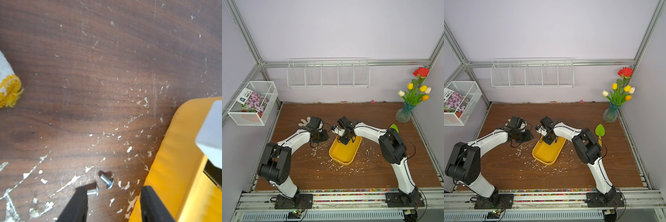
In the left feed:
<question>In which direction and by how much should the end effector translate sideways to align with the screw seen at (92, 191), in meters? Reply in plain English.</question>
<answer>To line the gripper up with the screw seen at (92, 191), it needs to move 0.021 m left.</answer>
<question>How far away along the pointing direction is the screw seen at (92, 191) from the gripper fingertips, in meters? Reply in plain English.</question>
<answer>The screw seen at (92, 191) lies ahead of the gripper tips, along the gripper axis, by 0.037 m.</answer>
